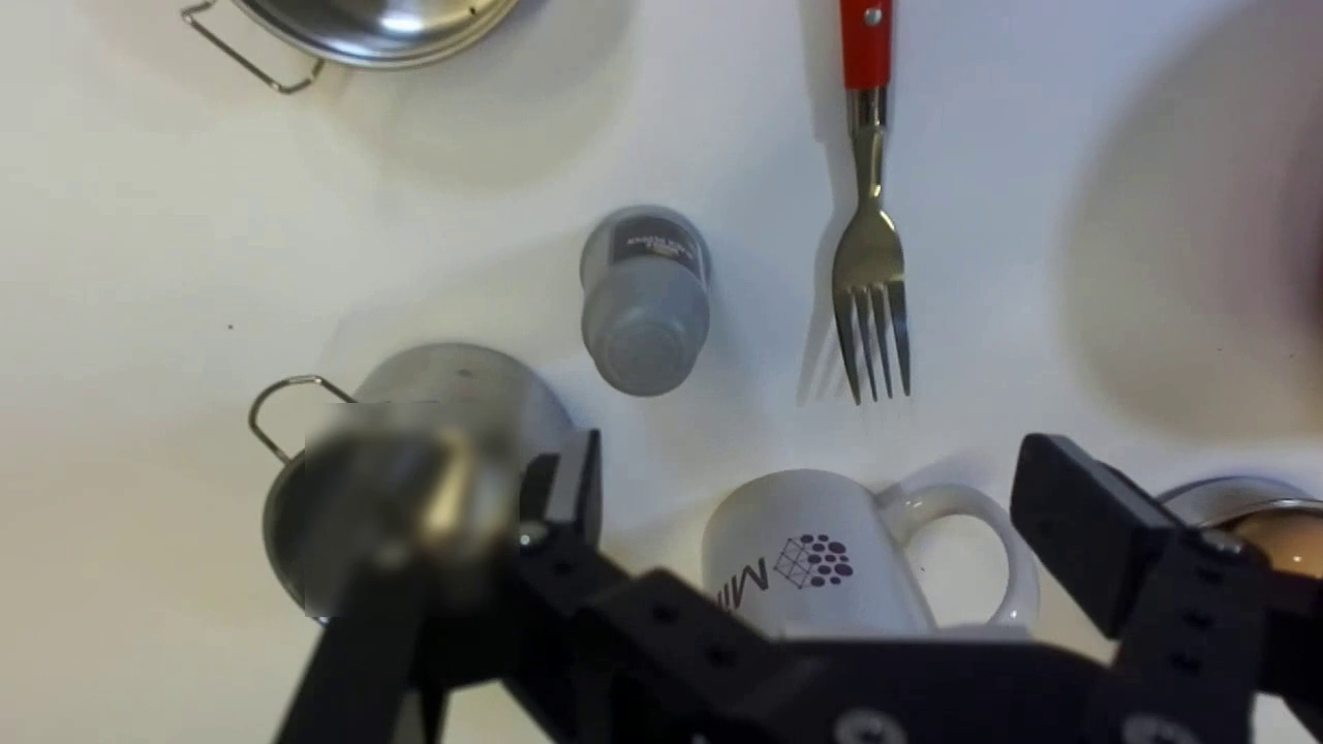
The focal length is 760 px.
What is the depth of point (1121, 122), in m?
0.234
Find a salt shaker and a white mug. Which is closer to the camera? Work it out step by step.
Salt shaker: at (645, 295), depth ≈ 19.6 cm
White mug: at (818, 558), depth ≈ 23.2 cm
Compare the depths: 19.6 < 23.2
Closer: salt shaker
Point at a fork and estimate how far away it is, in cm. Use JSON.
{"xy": [870, 248], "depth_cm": 24.8}
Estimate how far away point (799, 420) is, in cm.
28.1
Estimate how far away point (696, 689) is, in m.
0.080
